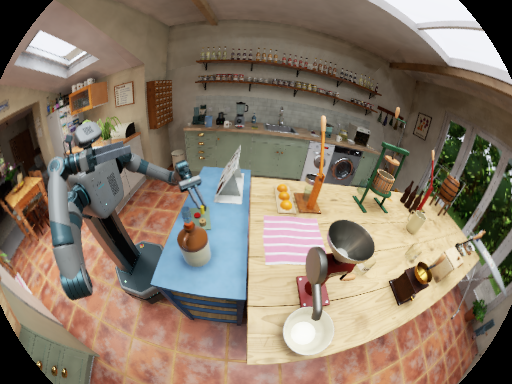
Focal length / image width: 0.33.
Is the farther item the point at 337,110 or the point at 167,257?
the point at 337,110

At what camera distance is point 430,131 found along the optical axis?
1915 millimetres

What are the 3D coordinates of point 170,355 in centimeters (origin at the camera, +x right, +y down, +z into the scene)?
(-66.7, 127.6, 74.1)

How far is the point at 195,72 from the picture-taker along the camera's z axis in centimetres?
223.5

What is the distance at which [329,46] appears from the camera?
75.74 inches

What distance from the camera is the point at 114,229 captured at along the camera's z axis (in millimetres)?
896

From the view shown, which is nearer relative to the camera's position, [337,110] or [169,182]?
[169,182]

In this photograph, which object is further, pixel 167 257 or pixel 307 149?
pixel 307 149

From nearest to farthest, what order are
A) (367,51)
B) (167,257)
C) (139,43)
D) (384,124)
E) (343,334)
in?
(343,334), (167,257), (139,43), (367,51), (384,124)

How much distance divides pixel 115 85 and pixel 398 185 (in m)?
5.972

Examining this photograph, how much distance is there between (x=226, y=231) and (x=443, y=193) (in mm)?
2154

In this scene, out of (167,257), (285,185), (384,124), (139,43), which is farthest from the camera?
(384,124)

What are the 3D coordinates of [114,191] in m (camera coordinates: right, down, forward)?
(-0.799, -0.003, 0.716)

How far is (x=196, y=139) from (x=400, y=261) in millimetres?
2736

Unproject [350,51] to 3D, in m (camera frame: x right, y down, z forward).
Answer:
(1.686, -2.506, 1.917)

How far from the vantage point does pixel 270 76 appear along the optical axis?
233.0cm

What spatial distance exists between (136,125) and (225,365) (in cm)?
317.2

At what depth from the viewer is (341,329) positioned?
1.352ft

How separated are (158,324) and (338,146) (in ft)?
10.704

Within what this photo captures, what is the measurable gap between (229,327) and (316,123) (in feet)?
10.585

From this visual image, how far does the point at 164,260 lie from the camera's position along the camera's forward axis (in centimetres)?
70.5

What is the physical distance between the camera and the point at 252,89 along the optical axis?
246.5cm

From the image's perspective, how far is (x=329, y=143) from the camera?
2.391 meters
